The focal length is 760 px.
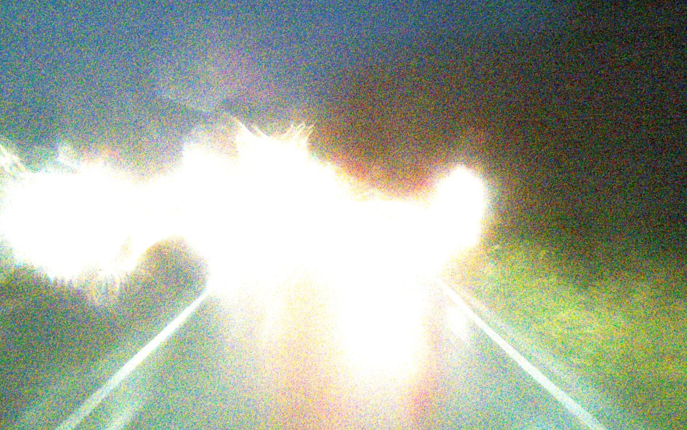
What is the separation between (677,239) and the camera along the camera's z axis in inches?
637

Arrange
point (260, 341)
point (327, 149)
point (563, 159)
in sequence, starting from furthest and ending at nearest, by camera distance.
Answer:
point (563, 159), point (327, 149), point (260, 341)

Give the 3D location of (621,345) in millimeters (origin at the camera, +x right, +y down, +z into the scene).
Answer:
(3102, 1389, 8548)

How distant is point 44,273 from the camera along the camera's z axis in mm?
19789

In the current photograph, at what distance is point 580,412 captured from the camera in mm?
6263

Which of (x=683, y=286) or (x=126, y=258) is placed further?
(x=126, y=258)

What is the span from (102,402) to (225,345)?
254 cm

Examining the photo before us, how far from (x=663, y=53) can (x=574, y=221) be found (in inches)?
213

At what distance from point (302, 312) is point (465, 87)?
18847mm

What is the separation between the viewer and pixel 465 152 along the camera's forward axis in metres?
32.8

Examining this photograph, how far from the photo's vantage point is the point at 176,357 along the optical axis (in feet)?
27.2

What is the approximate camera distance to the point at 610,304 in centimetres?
1123

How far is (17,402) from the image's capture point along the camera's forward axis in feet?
20.5

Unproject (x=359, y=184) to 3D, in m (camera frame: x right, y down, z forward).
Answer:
(0.33, -0.63, 16.32)

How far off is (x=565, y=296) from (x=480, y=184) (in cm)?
2067

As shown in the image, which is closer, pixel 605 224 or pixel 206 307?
pixel 206 307

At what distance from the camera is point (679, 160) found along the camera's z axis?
57.5 ft

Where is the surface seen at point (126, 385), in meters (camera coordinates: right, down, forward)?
(-2.02, 1.51, 7.06)

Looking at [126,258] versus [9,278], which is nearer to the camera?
[9,278]

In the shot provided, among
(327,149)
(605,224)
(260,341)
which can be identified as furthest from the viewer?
(605,224)

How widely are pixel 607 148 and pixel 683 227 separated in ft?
32.1

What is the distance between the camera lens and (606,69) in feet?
80.7

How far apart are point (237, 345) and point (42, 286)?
32.4 ft
